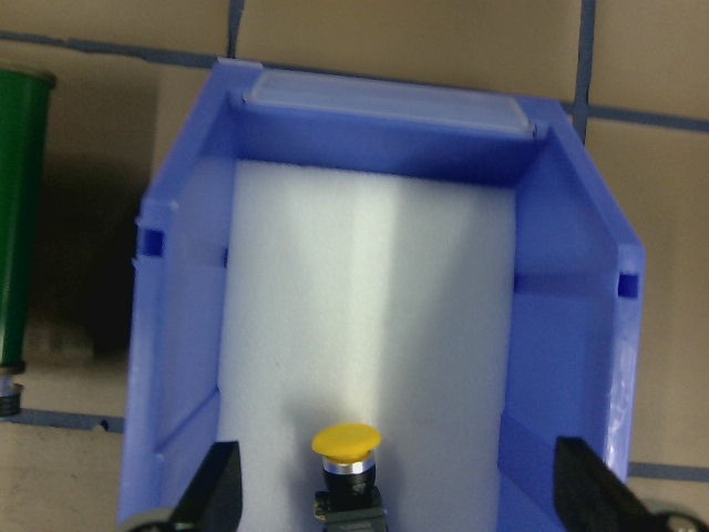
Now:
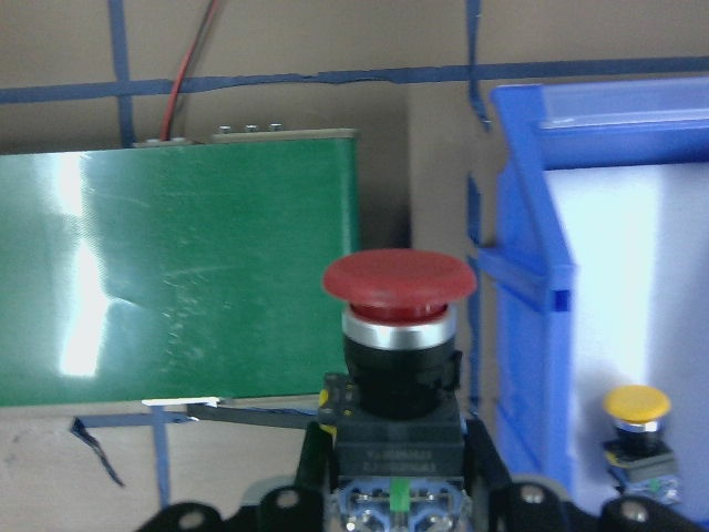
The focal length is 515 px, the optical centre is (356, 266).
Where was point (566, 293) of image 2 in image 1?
[162, 236]
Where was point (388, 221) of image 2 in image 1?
[119, 204]
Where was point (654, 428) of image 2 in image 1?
[360, 469]
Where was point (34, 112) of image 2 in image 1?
out of view
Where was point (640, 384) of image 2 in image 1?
[367, 423]
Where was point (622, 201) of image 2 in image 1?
[358, 208]
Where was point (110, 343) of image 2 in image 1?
out of view
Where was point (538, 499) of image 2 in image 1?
on the gripper
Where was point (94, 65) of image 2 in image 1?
out of view
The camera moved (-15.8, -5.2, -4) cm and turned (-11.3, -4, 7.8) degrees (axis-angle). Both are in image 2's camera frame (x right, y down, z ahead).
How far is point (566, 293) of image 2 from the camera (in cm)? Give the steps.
Match in image 1: (162, 236)
Lens distortion: small
With the camera's turn undone = (162, 236) rotated by (11.3, 4, -7.8) degrees = (188, 159)
Shift in x = 188 - 566 = -378 px
Pixels from centre = 188 - 356 = -168 px
Depth = (focal length × move right - pixels from centre × move ahead) / shift = (515 × (-15.8) - (-168) × (-4)) / (-378) = (-8137 - 672) / (-378) = -8809 / (-378) = 23.3 cm
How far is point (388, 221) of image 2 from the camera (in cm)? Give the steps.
Match in image 1: (119, 204)
Lens distortion: small
With the camera's turn undone = (119, 204) rotated by (11.3, 4, -7.8) degrees = (140, 132)
Shift in x = 140 - 388 = -248 px
Pixels from centre = 140 - 356 = -216 px
Depth = (focal length × move right - pixels from centre × move ahead) / shift = (515 × (-15.8) - (-216) × (-4)) / (-248) = (-8137 - 864) / (-248) = -9001 / (-248) = 36.3 cm
